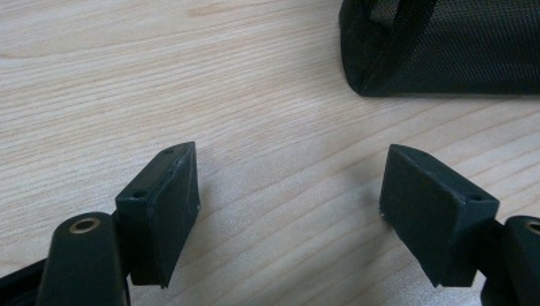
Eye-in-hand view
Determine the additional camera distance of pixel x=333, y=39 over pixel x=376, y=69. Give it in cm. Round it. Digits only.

3

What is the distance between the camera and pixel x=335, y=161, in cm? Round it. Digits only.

12

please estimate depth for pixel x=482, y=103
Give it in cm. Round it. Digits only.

13

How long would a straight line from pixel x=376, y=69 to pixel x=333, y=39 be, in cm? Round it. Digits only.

4

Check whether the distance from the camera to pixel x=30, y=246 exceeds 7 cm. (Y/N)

Y

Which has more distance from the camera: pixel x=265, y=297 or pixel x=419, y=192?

pixel x=265, y=297

